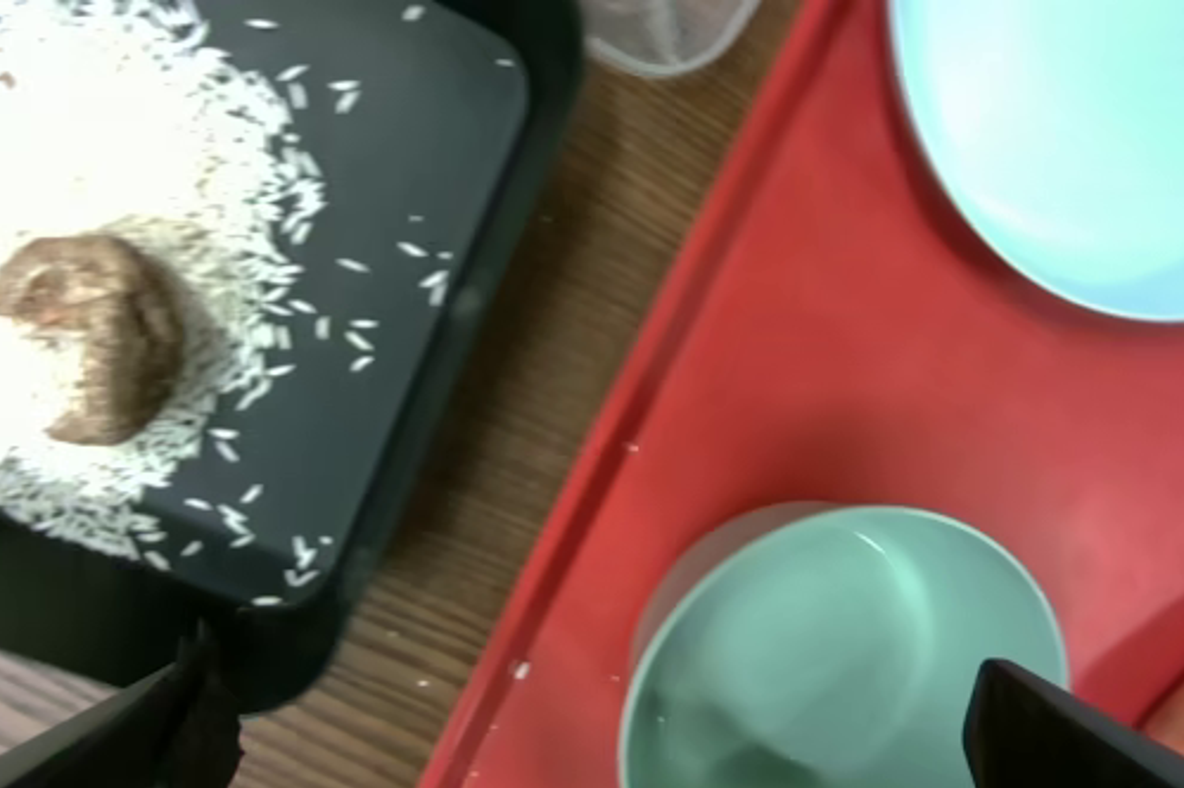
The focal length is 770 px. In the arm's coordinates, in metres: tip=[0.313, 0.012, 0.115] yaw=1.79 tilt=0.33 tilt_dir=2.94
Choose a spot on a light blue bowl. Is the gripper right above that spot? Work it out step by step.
Light blue bowl: at (1135, 122)
Going straight down, the gripper lands at: (535, 480)
Error right in the image ≈ 0.174 m
Error up in the image ≈ 0.105 m
Image right, in the arm's axes = (cos(yaw), sin(yaw)) = (cos(1.79), sin(1.79)) = (-0.217, 0.976)
Image up, in the arm's axes = (-sin(yaw), cos(yaw)) = (-0.976, -0.217)
Move = error right * image right + error up * image up = 0.174 * (-0.217, 0.976) + 0.105 * (-0.976, -0.217) = (-0.140, 0.147) m
Goal = tip + move = (0.313, 0.012) + (-0.140, 0.147) = (0.173, 0.159) m
Distance to move = sqrt((-0.140)^2 + 0.147^2) = 0.203 m
Lined up (within 0.02 m)? 0.203 >= 0.02, so no
